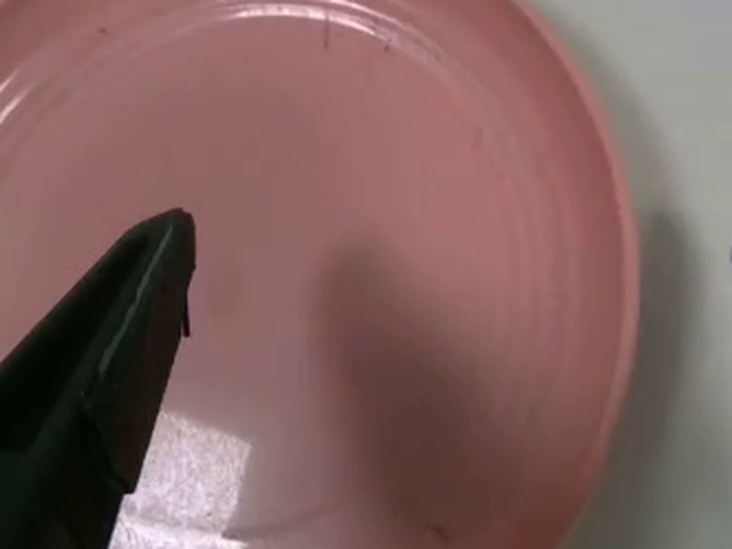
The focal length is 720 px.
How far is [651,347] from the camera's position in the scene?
0.524ft

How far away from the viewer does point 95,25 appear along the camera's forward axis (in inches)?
7.78

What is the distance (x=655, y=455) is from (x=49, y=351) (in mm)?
123

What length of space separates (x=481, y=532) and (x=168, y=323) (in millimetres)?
83

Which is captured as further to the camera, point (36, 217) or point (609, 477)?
point (36, 217)

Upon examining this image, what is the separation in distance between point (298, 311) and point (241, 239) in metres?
0.03

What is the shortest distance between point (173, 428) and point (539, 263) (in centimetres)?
9.6

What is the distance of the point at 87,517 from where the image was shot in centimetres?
8.4

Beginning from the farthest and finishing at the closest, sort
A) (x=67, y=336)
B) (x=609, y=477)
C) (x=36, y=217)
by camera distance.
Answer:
(x=36, y=217)
(x=609, y=477)
(x=67, y=336)

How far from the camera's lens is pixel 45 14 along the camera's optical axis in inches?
7.70

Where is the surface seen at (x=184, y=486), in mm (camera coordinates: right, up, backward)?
(-42, -50, -174)

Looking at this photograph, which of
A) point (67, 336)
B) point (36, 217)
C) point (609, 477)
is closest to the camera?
point (67, 336)

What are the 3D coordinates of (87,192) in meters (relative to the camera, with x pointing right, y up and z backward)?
(-0.075, 0.022, -0.200)

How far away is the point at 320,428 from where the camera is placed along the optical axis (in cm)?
17.0

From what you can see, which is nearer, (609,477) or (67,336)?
(67,336)

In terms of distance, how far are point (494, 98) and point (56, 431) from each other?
0.13 m

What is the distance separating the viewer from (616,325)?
14.7 centimetres

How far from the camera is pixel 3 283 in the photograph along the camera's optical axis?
0.20 metres

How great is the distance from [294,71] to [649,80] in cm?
9.3

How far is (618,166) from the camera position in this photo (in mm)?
153

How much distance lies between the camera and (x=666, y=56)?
0.581 ft

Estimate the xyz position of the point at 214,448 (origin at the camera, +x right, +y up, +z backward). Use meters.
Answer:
(-0.035, -0.041, -0.175)
